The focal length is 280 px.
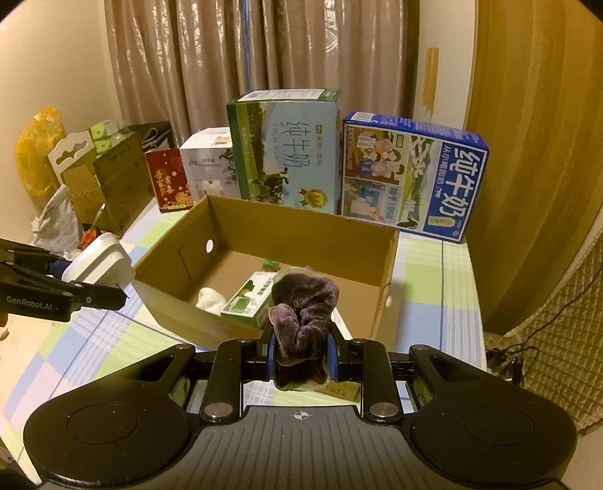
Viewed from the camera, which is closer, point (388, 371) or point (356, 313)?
point (388, 371)

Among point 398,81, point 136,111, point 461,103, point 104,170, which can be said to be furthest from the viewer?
point 136,111

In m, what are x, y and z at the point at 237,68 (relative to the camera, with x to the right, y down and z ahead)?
(-0.334, -1.004, 1.203)

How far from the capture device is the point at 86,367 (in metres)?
0.359

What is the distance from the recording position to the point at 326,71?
110.1 cm

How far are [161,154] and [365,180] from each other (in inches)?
18.23

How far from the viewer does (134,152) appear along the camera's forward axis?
46.28 inches

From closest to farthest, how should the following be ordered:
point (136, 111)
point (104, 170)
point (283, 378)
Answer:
point (283, 378) < point (104, 170) < point (136, 111)

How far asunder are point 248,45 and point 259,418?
150.5cm

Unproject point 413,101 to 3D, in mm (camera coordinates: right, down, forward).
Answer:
(545, -772, 1136)

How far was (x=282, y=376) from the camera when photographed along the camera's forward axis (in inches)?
4.70

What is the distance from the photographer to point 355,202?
22.77 inches

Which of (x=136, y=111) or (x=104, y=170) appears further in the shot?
(x=136, y=111)

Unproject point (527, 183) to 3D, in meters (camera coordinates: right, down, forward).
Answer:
(0.533, -0.181, 0.489)

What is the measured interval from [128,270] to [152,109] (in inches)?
71.00

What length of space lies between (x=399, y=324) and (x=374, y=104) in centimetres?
119.2

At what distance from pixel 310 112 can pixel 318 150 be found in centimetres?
7.3

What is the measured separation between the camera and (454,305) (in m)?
0.435

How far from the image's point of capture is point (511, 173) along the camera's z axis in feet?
1.612

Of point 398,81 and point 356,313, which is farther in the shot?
point 398,81

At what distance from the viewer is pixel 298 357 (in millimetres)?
113

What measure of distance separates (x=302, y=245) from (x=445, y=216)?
0.301 meters

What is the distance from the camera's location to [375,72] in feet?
3.584
